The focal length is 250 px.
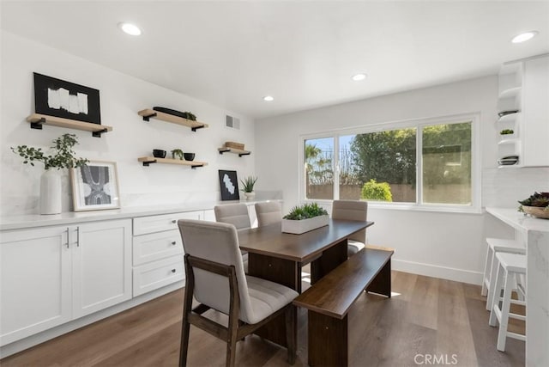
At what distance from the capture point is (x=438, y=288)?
2848mm

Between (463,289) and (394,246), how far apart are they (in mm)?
857

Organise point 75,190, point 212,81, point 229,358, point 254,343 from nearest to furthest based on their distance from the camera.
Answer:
1. point 229,358
2. point 254,343
3. point 75,190
4. point 212,81

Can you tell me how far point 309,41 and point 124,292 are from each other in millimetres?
2775

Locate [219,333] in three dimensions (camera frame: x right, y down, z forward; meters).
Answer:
(-0.30, 0.83, 1.40)

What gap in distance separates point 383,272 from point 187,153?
2.78m

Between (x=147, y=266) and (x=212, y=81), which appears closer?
(x=147, y=266)

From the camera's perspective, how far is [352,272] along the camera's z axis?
200cm

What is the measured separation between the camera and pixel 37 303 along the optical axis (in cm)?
182

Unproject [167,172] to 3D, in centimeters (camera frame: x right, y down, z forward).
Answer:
(-140, -15, 331)

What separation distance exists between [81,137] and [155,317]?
1865 millimetres

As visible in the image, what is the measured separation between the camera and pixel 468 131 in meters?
3.06

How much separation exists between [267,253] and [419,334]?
56.6 inches

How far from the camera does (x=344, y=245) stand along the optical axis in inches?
98.5

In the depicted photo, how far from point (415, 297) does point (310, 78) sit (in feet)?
8.60

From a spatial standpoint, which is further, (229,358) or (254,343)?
(254,343)

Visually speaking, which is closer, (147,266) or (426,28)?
(426,28)

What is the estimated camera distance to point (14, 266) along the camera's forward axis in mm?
1714

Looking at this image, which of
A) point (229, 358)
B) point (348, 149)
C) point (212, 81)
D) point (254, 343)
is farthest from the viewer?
point (348, 149)

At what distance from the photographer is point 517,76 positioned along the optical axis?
2.67 m

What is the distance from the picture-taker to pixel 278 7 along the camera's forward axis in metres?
1.75

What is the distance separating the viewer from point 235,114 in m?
4.36

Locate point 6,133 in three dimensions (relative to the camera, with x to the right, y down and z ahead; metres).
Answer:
(-2.17, -0.40, 2.05)
